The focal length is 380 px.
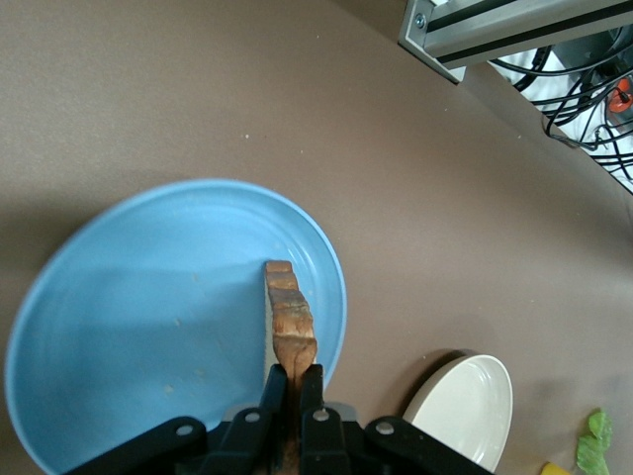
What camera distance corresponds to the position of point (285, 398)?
0.143 m

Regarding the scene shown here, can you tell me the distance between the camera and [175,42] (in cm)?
22.3

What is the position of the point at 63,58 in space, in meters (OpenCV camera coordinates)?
(-0.131, -0.094, 0.195)

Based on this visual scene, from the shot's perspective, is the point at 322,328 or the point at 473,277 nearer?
the point at 322,328

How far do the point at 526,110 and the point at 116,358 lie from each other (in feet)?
1.569

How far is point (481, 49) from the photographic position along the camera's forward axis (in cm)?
30.3

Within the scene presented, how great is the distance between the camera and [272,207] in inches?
9.96

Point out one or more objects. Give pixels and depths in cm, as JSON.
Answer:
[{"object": "slice", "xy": [290, 322], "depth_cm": 16.9}, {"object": "blue plate", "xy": [148, 326], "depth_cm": 22.6}]

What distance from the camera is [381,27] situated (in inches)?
12.08

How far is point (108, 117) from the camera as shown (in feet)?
0.686

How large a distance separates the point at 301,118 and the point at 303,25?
6.3cm

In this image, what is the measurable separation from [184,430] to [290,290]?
0.330 ft

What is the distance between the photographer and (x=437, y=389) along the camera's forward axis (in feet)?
1.355

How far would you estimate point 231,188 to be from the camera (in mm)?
237

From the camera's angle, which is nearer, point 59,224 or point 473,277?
point 59,224

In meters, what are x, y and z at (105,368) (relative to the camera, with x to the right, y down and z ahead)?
(-0.121, 0.072, 0.214)

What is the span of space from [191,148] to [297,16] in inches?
4.76

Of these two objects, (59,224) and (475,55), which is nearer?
(59,224)
